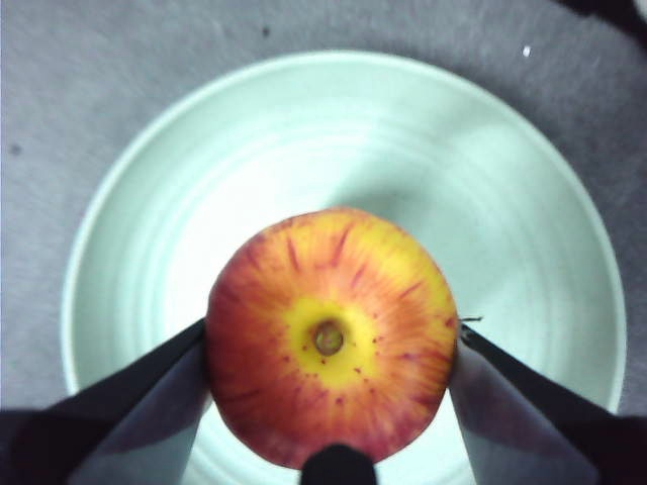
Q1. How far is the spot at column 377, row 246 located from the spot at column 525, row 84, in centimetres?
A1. Best guess: 11.5 cm.

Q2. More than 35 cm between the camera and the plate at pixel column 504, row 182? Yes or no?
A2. No

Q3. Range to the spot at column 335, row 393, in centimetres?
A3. Looks like 10.4 cm.

